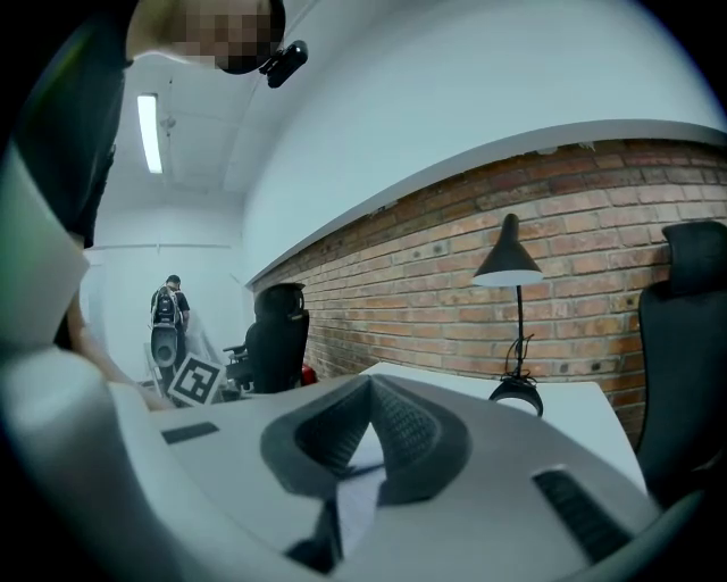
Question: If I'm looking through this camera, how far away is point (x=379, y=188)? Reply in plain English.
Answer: Somewhere near 0.56 m.

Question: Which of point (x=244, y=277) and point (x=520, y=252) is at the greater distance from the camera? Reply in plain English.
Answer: Point (x=244, y=277) is farther.

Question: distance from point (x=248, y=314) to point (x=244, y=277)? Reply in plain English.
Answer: Around 0.67 m.

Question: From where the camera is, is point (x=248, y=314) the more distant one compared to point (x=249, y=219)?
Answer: yes

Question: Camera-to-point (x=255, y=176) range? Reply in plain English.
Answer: Close to 2.13 m.

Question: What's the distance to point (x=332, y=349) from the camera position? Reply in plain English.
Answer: About 1.06 m from the camera.

